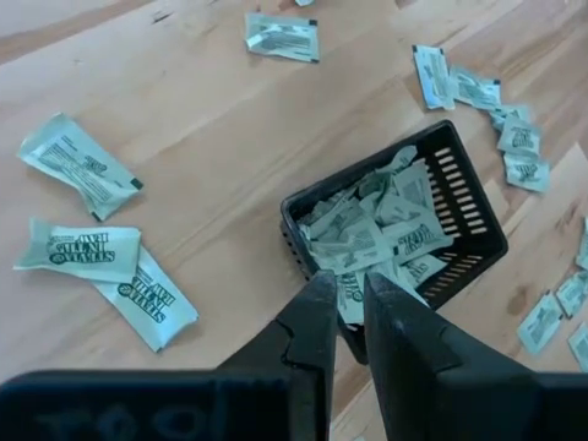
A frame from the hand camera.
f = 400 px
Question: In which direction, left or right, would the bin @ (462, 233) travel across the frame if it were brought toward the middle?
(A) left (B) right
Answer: (A)

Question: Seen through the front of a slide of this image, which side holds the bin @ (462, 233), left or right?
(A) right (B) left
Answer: (A)

